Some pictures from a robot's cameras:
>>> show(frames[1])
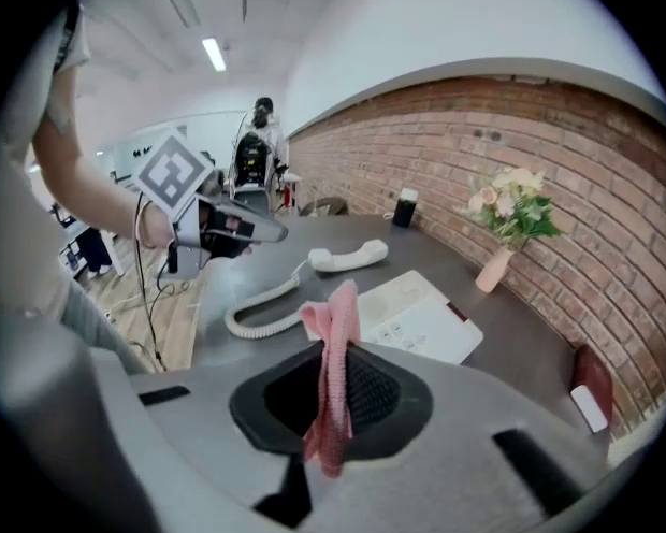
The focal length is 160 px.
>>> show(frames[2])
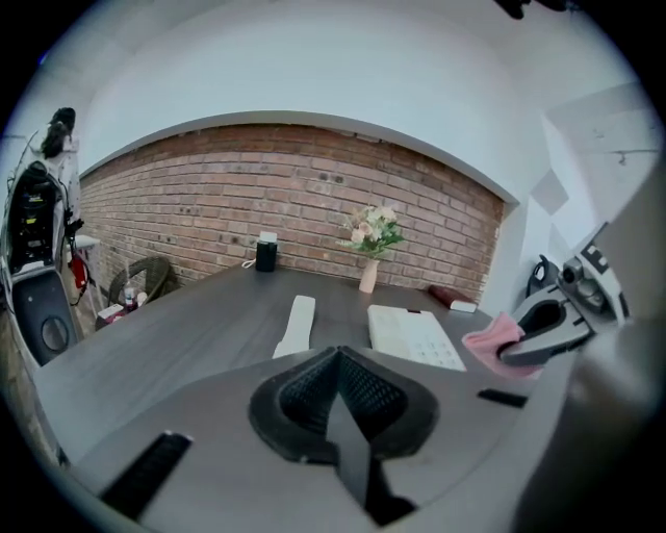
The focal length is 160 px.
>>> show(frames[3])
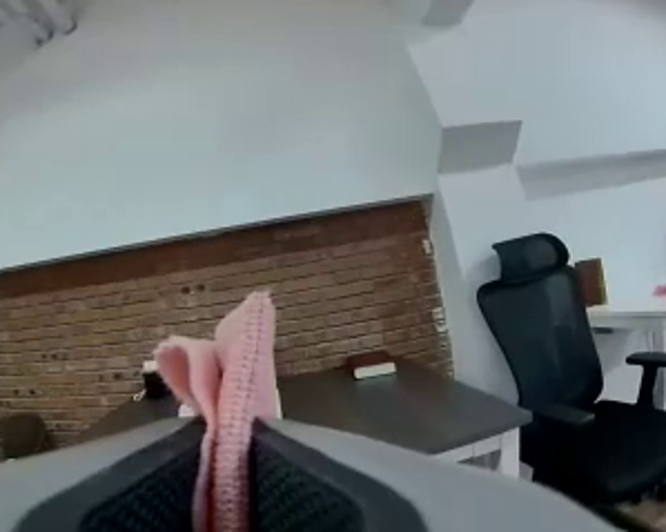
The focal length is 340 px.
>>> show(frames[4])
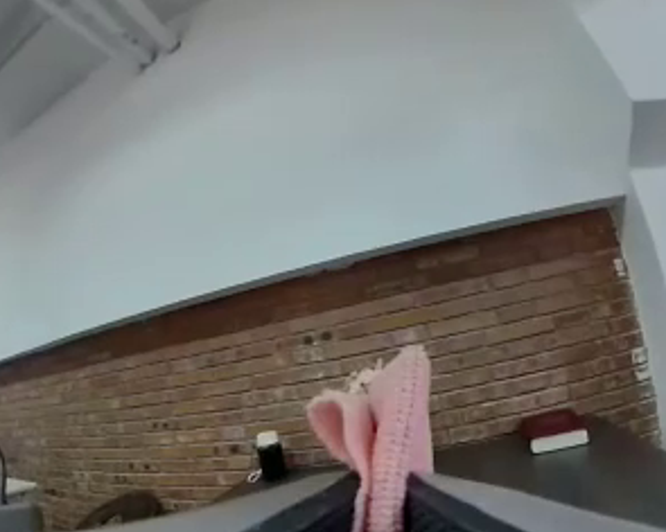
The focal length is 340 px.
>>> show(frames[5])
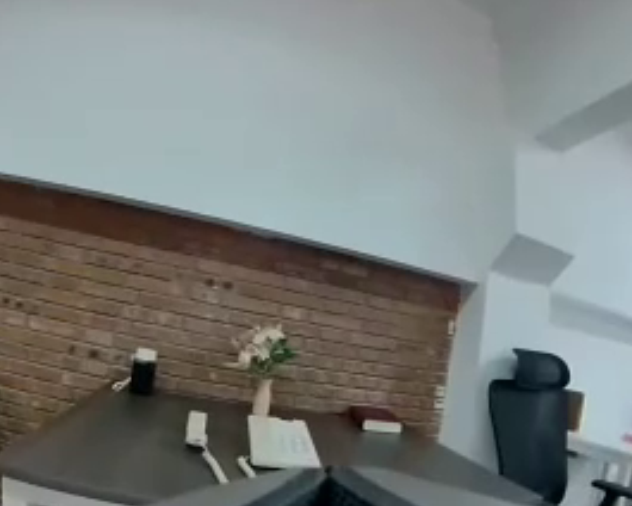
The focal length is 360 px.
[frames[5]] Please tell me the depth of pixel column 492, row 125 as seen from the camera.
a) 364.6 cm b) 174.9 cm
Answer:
b
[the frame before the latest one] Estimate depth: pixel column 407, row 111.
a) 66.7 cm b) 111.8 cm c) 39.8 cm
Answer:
b
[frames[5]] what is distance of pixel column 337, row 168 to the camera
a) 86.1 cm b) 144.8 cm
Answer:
b
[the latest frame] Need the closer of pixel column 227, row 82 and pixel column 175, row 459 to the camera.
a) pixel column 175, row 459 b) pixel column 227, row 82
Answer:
a
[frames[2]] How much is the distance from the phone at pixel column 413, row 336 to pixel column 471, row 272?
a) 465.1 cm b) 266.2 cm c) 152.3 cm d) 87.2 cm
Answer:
d
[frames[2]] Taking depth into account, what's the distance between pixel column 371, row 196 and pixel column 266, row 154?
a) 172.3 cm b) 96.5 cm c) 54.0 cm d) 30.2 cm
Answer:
c
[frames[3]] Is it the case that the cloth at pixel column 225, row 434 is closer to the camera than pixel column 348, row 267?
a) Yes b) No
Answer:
a
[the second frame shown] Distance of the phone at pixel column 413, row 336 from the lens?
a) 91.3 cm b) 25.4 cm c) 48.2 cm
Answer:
b
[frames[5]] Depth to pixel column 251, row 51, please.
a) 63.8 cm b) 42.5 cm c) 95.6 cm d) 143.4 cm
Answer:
d
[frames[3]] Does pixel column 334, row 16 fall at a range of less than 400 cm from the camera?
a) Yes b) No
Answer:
a
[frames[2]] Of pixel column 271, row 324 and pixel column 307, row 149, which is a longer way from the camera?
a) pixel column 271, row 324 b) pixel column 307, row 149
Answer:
b
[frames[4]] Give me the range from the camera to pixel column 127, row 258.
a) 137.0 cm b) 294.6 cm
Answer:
a
